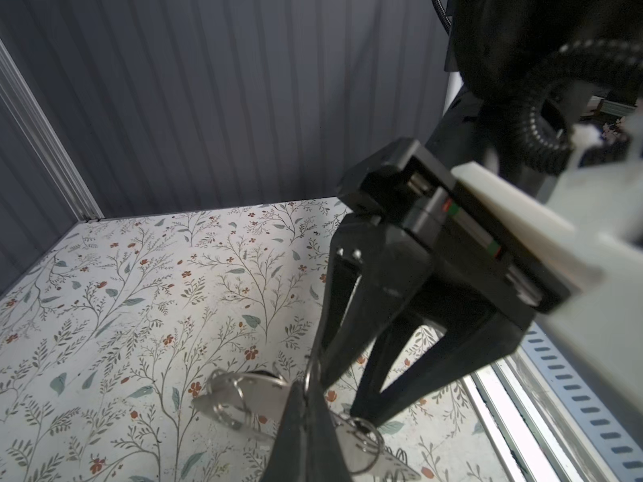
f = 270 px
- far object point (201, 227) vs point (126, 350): point (201, 227)
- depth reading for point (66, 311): 0.417 metres
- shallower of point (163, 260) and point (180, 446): point (180, 446)
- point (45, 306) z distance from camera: 0.423 metres
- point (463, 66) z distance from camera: 0.122 metres
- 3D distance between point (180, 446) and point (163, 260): 0.324 metres
